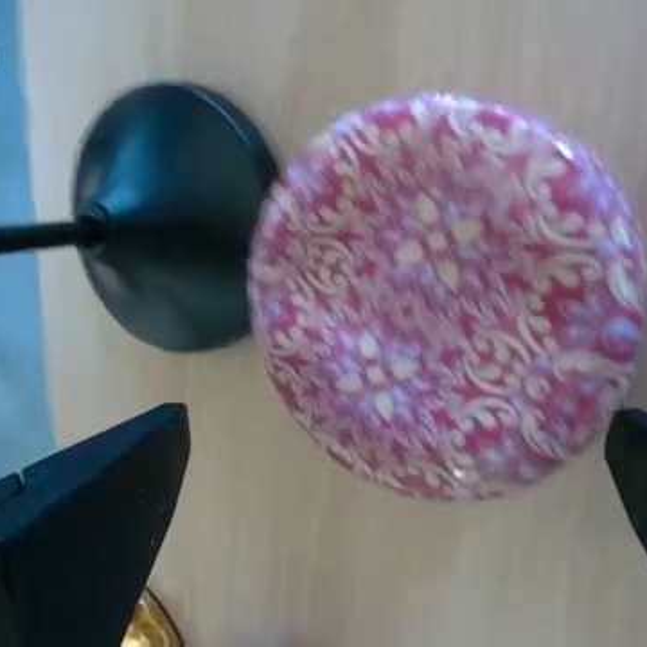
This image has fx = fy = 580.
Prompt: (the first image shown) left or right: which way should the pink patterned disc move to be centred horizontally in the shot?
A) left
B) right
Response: A)

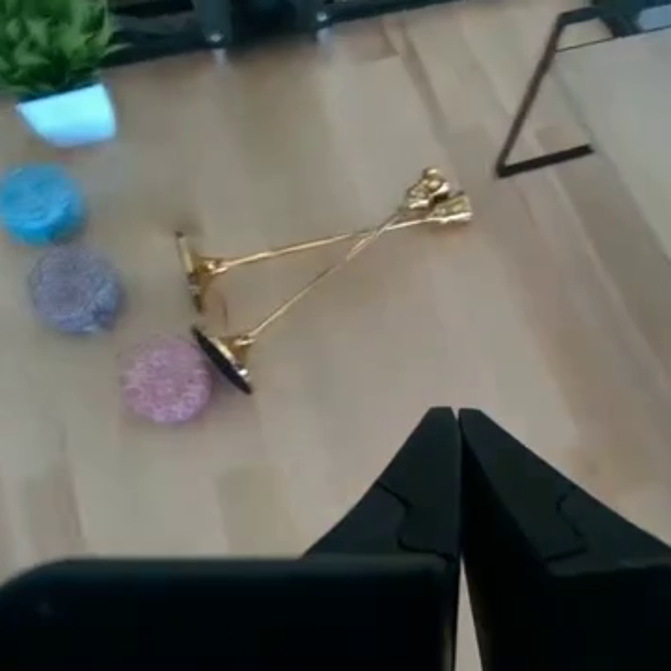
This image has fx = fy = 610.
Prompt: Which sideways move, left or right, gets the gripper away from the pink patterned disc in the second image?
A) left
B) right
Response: B)

